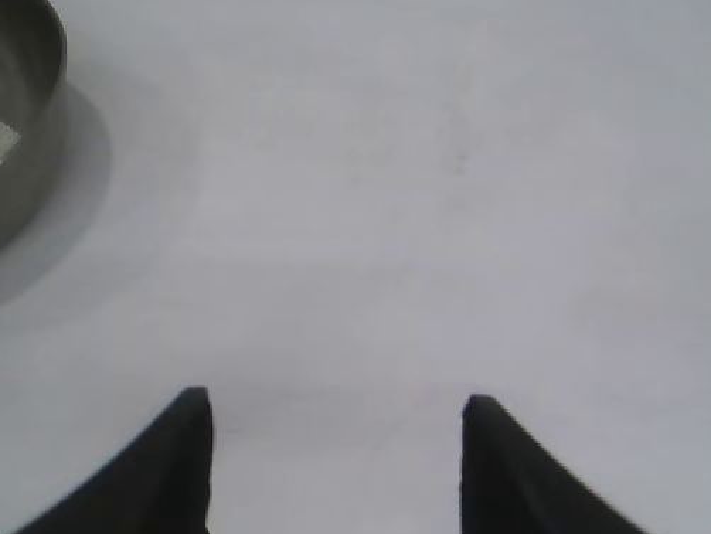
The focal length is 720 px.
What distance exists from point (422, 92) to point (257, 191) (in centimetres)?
12.5

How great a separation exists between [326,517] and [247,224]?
16.3 cm

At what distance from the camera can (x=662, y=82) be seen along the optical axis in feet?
1.469

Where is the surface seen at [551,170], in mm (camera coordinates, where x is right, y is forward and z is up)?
(111, 412, 55)

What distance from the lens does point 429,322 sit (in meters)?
0.360

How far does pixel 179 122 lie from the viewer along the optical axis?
44.3 centimetres

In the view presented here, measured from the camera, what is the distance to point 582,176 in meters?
0.409

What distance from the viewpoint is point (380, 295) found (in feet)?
1.212

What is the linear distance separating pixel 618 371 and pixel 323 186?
0.182 metres

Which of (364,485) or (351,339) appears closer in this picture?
(364,485)

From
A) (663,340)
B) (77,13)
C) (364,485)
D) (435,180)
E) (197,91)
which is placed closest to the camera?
(364,485)

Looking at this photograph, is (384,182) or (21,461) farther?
(384,182)

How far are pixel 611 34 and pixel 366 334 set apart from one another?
27.1 cm

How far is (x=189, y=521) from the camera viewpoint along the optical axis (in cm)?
10.6

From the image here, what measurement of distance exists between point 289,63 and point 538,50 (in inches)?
6.33

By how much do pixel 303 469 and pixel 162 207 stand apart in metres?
0.172

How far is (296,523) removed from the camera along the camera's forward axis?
30.8 centimetres

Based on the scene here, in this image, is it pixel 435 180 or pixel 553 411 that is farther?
pixel 435 180

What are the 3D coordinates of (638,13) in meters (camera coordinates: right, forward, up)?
(0.187, 0.486, 0.168)

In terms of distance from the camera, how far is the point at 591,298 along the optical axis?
0.365 meters

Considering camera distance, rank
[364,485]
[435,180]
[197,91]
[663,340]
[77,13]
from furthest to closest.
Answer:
[77,13]
[197,91]
[435,180]
[663,340]
[364,485]

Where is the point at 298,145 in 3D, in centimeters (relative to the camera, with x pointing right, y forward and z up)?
(-3.4, 42.9, 7.3)

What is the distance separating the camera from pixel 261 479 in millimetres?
318
